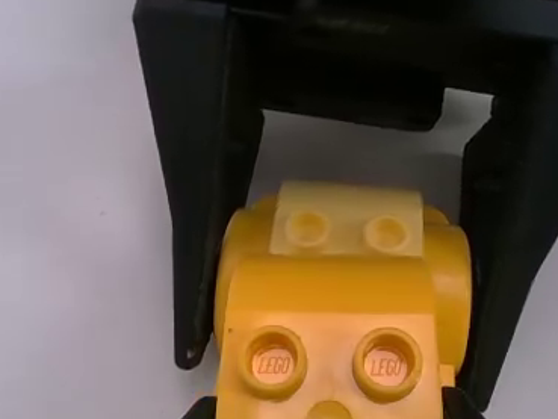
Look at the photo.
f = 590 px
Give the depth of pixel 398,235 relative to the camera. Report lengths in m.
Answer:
0.114 metres
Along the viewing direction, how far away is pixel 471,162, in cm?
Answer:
16.2 centimetres
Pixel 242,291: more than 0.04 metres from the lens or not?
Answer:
yes
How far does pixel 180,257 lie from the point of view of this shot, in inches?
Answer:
4.9 inches
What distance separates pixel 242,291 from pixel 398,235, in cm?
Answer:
3.6 centimetres
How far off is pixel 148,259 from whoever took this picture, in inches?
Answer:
6.5 inches
